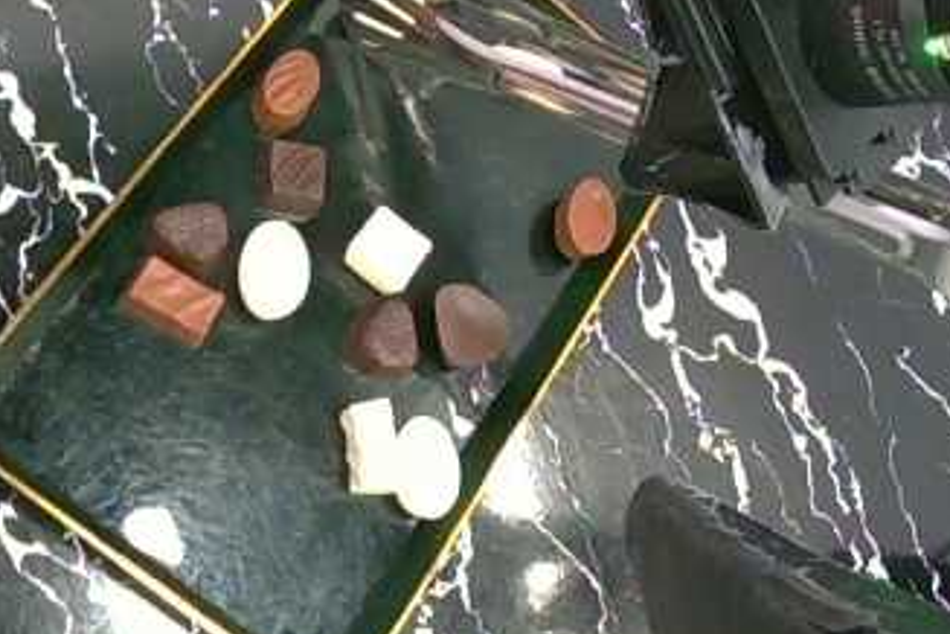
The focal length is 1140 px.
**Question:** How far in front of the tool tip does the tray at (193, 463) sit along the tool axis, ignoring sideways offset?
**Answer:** 7 inches

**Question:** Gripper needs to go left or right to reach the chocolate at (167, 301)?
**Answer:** Left

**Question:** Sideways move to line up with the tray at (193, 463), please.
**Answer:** Left 2 inches

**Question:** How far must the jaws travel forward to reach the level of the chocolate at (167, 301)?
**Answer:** 8 inches

